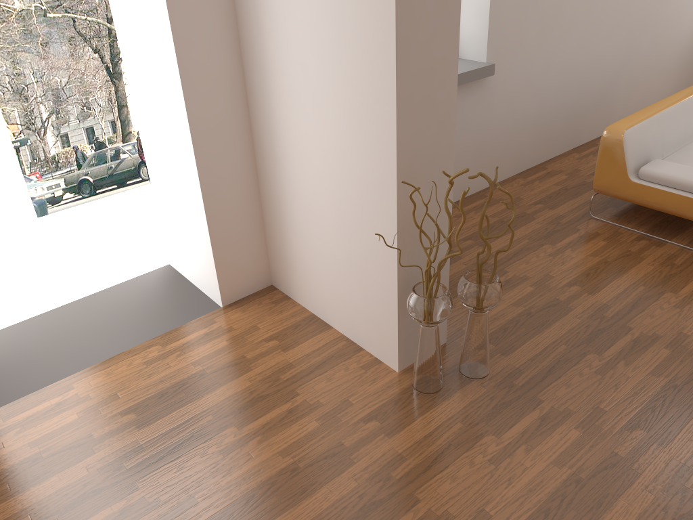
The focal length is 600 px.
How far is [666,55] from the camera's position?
601cm

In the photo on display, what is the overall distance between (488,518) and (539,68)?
363cm

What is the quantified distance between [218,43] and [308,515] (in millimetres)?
2181

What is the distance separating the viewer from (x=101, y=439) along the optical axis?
105 inches

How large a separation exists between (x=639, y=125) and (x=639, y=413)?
7.18ft

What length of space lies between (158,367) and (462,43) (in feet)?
10.1

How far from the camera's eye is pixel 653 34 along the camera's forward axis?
5.68 meters

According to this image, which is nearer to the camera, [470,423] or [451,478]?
[451,478]

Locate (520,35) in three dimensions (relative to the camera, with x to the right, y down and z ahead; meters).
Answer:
(1.28, -1.65, 4.41)

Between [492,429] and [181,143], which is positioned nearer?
[492,429]

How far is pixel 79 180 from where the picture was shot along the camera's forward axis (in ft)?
15.9

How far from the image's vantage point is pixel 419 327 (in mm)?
2705

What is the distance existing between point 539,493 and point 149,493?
5.04ft

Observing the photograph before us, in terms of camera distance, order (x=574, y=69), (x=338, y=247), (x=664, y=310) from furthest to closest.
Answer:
(x=574, y=69) → (x=664, y=310) → (x=338, y=247)

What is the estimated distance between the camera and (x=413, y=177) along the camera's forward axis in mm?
2504

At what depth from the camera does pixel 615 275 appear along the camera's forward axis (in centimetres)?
362

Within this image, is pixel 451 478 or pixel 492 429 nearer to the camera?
pixel 451 478

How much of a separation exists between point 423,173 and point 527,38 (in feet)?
8.30

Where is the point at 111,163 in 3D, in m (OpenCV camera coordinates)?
(-1.94, -0.80, 4.96)

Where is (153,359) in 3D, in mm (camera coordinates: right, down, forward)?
(-1013, 520, 3146)

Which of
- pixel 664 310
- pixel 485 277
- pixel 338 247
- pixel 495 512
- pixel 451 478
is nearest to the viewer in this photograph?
pixel 495 512

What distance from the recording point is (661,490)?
2304 millimetres

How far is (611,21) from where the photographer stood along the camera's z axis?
5.12 metres
